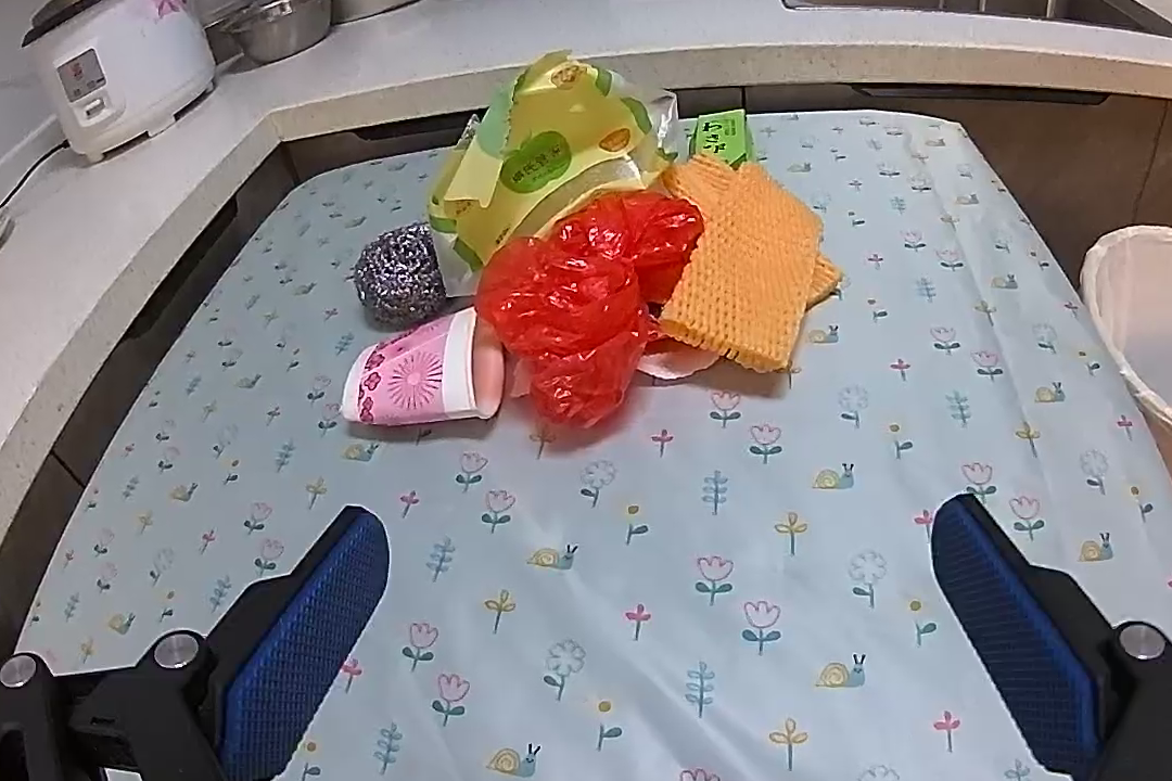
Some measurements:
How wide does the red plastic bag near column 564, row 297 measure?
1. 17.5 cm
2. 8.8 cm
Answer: 2. 8.8 cm
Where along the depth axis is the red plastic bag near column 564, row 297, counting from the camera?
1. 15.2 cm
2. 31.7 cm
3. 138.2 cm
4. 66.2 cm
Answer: 2. 31.7 cm
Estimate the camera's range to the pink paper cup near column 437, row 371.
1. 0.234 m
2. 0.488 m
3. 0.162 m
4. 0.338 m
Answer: 4. 0.338 m
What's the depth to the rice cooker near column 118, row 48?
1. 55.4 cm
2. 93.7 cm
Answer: 1. 55.4 cm
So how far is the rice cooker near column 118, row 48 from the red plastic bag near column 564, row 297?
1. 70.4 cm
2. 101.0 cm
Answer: 1. 70.4 cm
